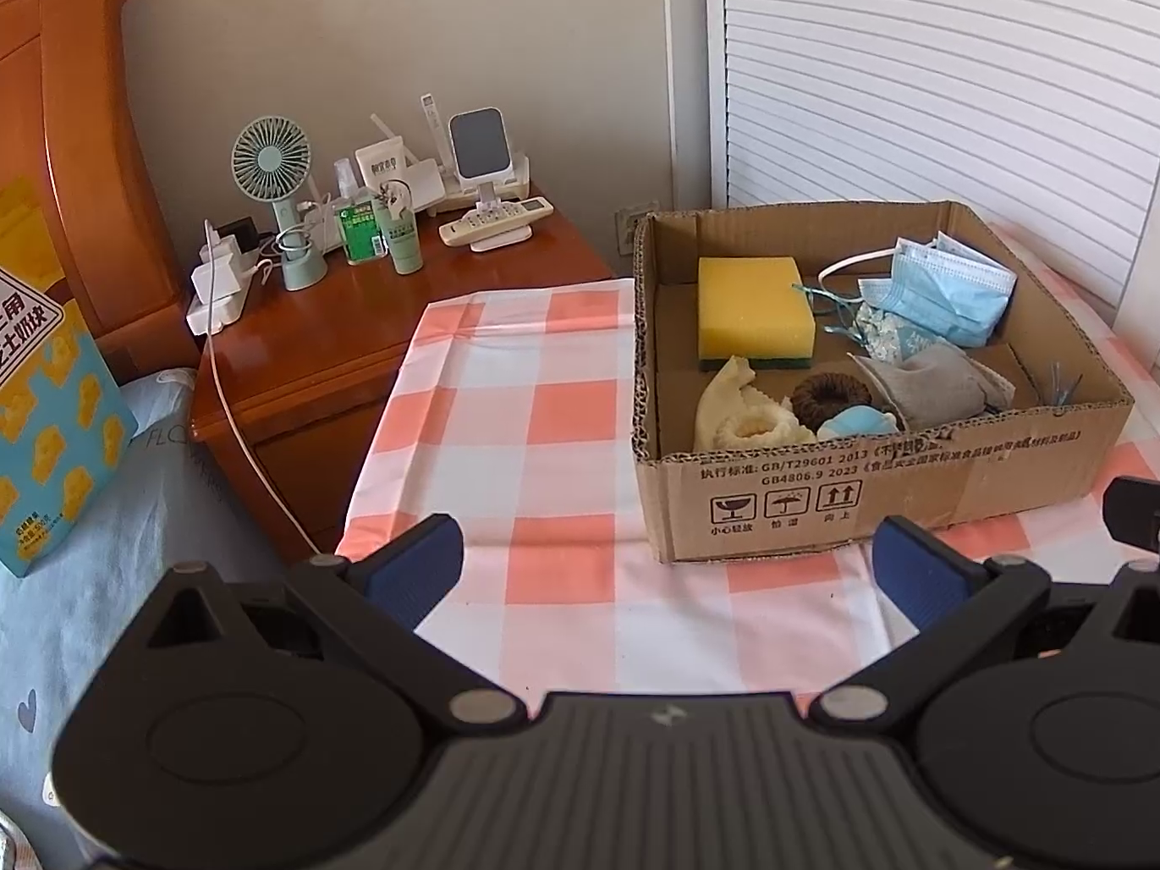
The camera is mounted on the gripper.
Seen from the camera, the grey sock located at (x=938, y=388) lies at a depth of 31.2 cm.
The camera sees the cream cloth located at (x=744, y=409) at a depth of 32.8 cm.
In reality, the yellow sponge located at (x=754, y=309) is 6.9 cm wide.
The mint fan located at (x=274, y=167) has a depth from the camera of 59.6 cm.
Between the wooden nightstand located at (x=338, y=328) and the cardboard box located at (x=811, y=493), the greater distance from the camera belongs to the wooden nightstand.
